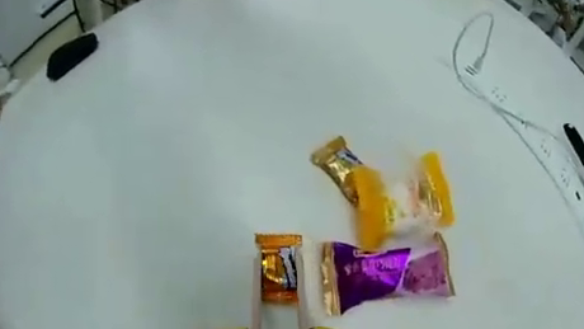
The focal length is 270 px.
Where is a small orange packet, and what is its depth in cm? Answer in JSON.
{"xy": [281, 250], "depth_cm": 14.9}
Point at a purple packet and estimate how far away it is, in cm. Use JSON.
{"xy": [357, 276], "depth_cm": 14.0}
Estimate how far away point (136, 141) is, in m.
0.203
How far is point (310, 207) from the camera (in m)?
0.172
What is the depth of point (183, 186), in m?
0.183
